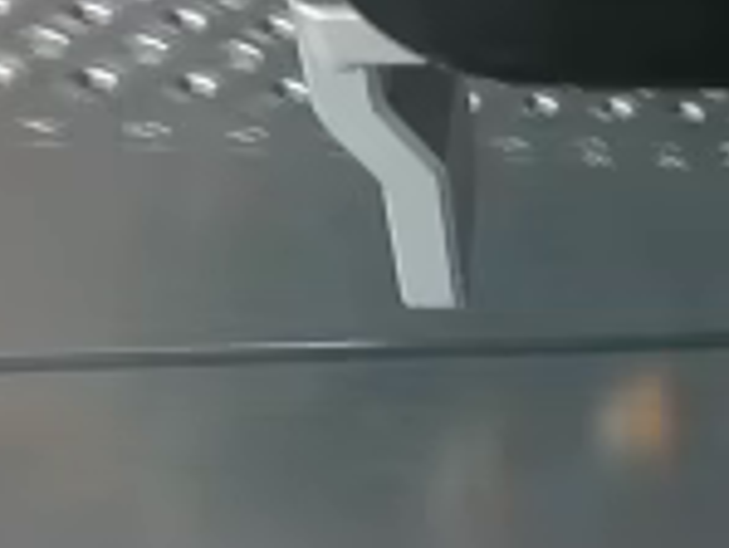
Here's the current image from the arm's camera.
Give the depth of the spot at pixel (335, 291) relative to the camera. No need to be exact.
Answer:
296 millimeters
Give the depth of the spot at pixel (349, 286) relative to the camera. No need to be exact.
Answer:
297 millimeters
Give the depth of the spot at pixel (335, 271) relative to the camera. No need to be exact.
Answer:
299 millimeters
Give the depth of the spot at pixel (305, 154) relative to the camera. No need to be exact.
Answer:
317 millimeters
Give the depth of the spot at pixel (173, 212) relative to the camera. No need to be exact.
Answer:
299 millimeters
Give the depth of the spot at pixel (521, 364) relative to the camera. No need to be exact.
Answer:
295 millimeters
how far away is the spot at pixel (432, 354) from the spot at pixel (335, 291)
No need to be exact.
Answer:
23 millimeters
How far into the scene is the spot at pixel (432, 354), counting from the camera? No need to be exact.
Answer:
291 millimeters
